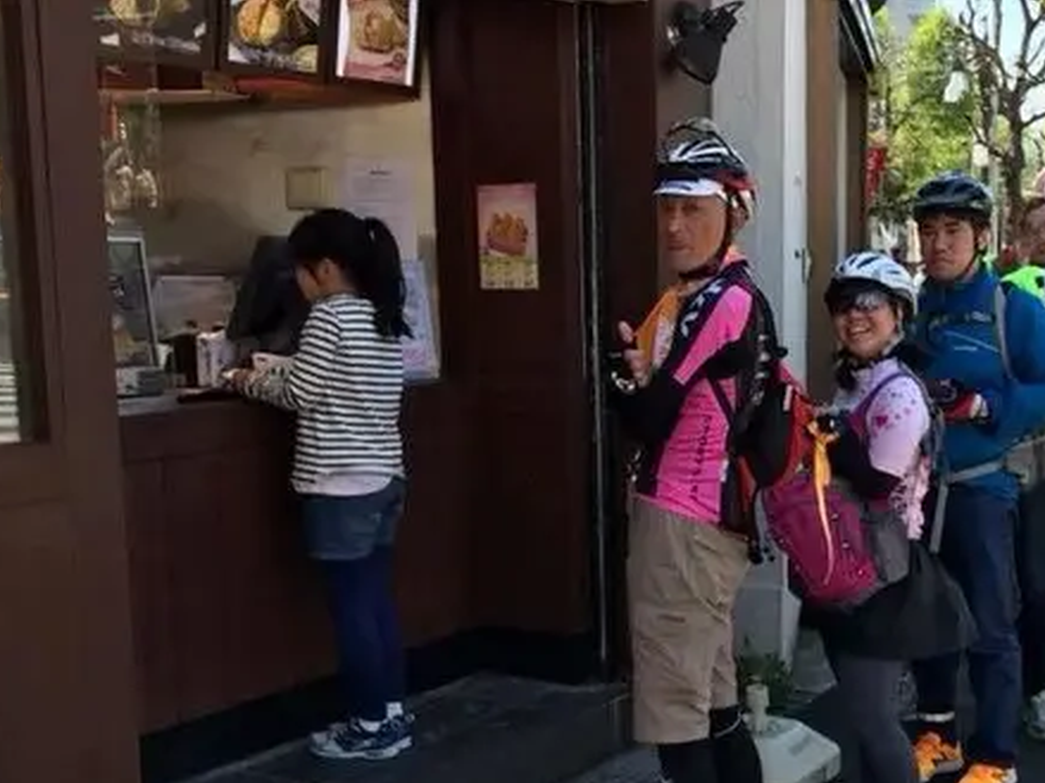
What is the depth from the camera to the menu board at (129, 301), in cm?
466.0
